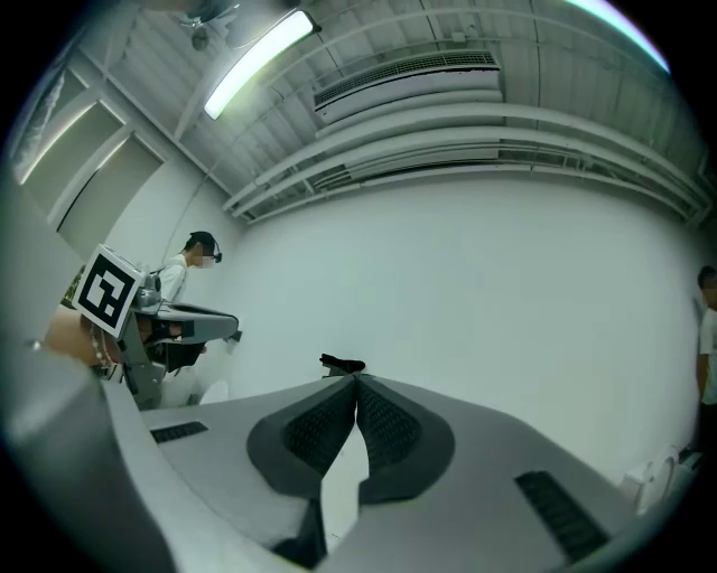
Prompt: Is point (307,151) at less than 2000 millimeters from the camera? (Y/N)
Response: Y.

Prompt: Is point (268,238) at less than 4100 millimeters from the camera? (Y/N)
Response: Y.

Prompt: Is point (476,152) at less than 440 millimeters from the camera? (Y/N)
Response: N.

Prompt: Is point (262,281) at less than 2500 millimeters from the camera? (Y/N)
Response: Y.

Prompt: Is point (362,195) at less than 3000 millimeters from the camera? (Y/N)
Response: Y.

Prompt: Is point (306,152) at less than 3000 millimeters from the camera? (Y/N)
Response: Y.

